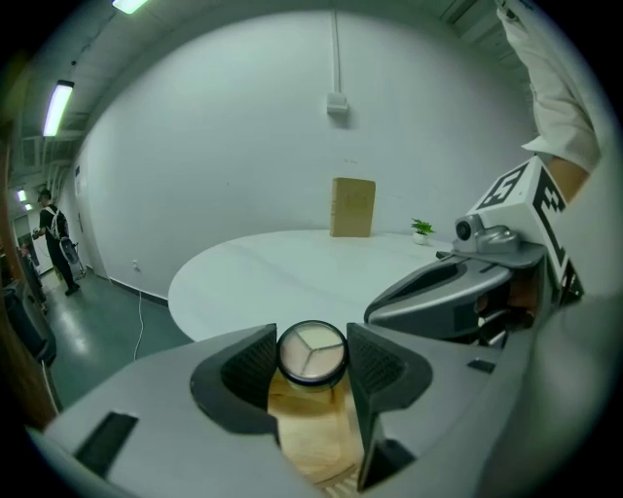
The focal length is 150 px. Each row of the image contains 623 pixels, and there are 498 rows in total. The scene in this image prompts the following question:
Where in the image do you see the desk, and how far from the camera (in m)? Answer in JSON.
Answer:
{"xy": [283, 276], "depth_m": 0.297}

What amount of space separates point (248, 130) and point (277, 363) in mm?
834

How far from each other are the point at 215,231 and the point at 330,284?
759 millimetres

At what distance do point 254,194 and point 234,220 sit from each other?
18.1 centimetres

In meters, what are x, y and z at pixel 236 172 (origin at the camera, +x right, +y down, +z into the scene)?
(-0.363, -0.380, 0.620)

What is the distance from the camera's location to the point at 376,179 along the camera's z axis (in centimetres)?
60.4

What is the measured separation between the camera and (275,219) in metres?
0.695

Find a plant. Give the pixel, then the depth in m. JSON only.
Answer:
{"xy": [421, 229], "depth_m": 0.492}

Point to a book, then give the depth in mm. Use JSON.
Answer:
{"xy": [351, 206], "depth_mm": 525}

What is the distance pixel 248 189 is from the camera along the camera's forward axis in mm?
648

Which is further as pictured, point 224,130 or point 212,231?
point 212,231

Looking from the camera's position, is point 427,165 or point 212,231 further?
point 212,231

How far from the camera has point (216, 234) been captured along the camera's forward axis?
2.451 ft

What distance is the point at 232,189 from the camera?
651 mm

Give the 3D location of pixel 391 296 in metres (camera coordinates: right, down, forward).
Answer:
(0.069, 0.039, 0.113)

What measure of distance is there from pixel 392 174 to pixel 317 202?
382mm

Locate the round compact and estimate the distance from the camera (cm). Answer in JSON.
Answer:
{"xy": [312, 349], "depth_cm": 10.0}

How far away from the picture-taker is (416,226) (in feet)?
1.668

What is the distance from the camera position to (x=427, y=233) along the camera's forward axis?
493mm

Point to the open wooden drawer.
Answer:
(306, 443)

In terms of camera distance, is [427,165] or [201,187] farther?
[201,187]

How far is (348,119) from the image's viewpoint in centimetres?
51.2
